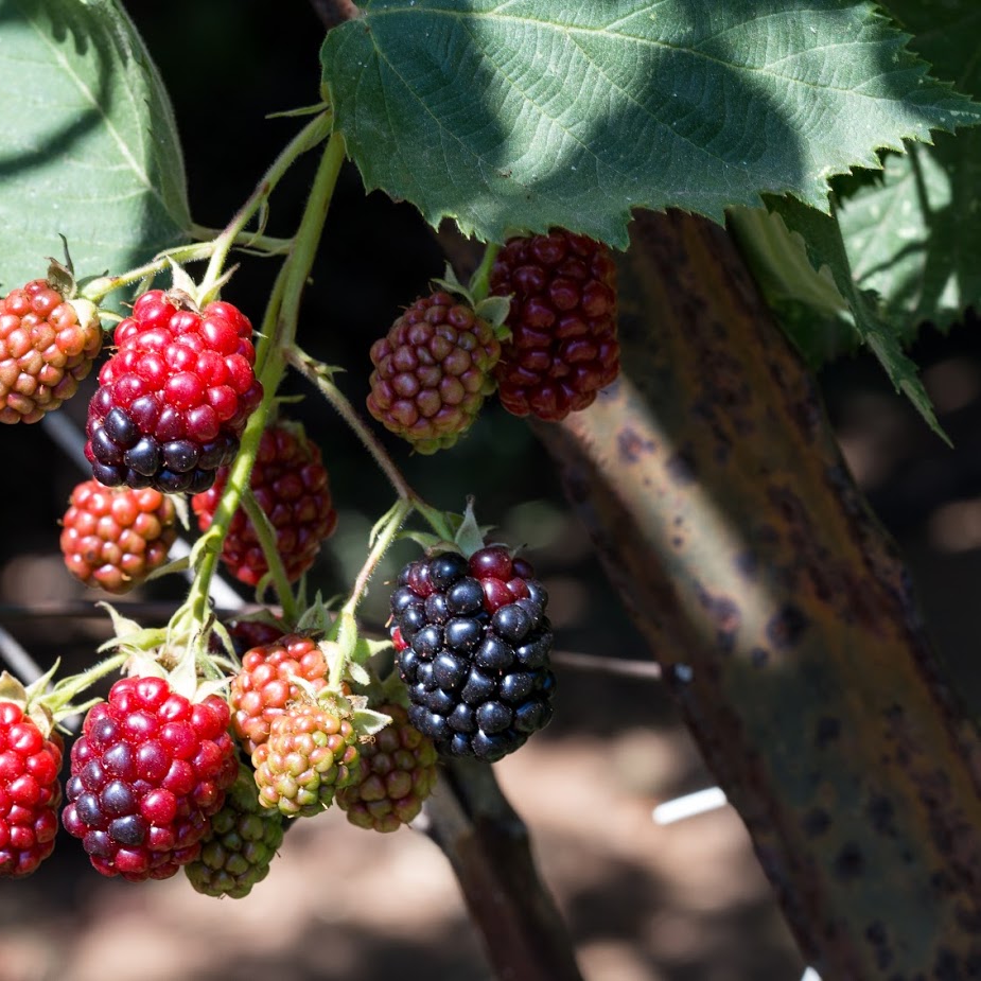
The straight-line distance between the ripe black blackberry near (476, 651) and the green stem near (270, 367) is 4.3 centimetres.
The real-world width of the pink unripe blackberry near (149, 778) is close to 1.8 centimetres.
From the image, the width of the green stem near (270, 367) is estimated at 0.3 centimetres.
